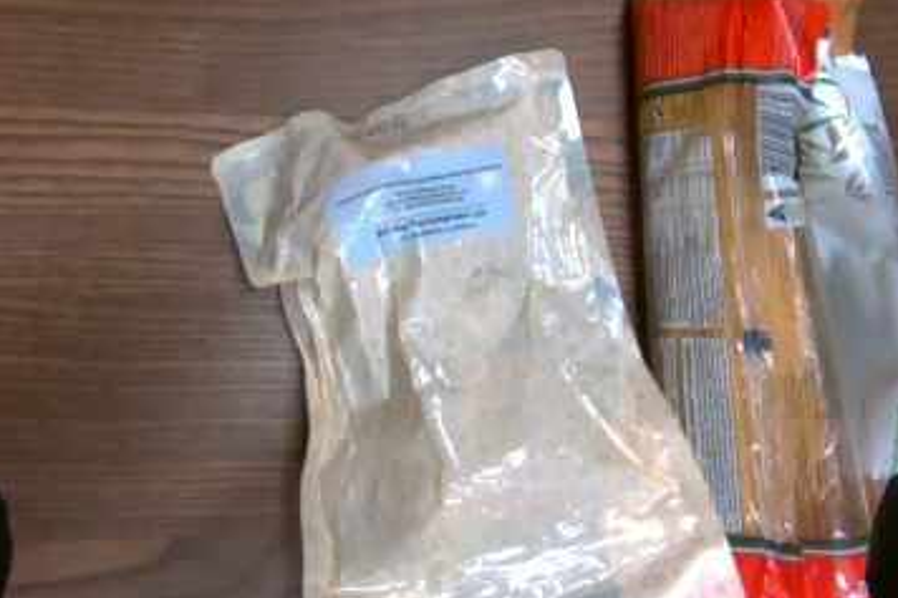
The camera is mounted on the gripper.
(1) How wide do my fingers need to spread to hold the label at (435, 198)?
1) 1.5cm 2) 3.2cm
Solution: 2)
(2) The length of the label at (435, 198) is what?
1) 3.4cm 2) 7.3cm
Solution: 2)
